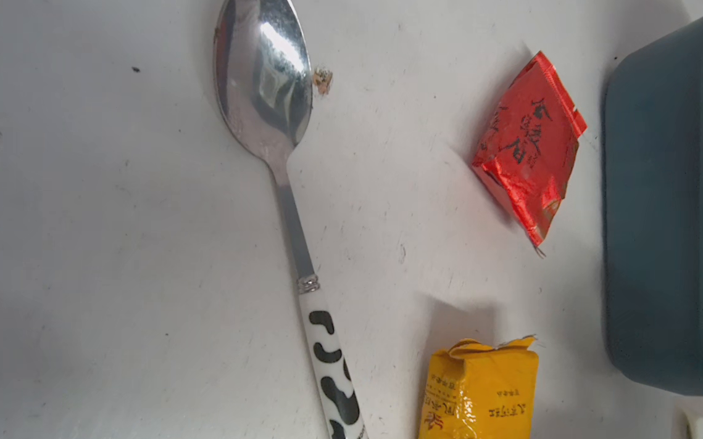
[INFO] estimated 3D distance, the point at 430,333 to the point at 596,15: 255 millimetres
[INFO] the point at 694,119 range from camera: 261 millimetres
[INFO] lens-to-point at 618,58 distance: 337 millimetres
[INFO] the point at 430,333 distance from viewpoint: 202 millimetres
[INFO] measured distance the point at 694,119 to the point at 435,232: 177 millimetres
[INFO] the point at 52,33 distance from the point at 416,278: 159 millimetres
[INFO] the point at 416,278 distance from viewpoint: 199 millimetres
